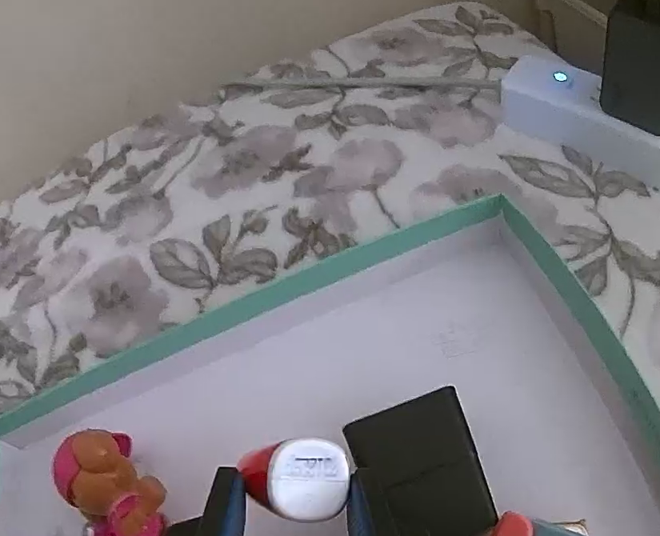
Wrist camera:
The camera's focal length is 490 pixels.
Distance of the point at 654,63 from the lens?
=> 188 millimeters.
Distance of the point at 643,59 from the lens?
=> 191 millimeters.
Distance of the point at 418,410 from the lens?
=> 159 millimeters.
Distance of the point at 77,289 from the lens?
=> 281 millimeters.
